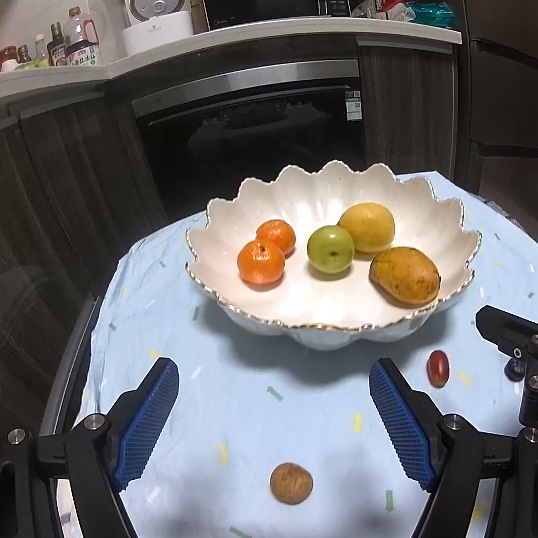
Which would leave less of the scene visible when the robot holds it up to its camera, the green apple near [330, 247] or the brown round fruit near [291, 483]?

the green apple

Viewed upside down, would the brown round fruit near [291, 483] look lower in the photo than the green apple near [330, 247]?

no

If claim one is that the green apple near [330, 247] is narrower than the brown round fruit near [291, 483] and claim two is that the green apple near [330, 247] is wider than the brown round fruit near [291, 483], which is accurate, claim two or claim one?

claim two

Would the lens need a longer focus distance for the green apple near [330, 247] than for the brown round fruit near [291, 483]?

yes

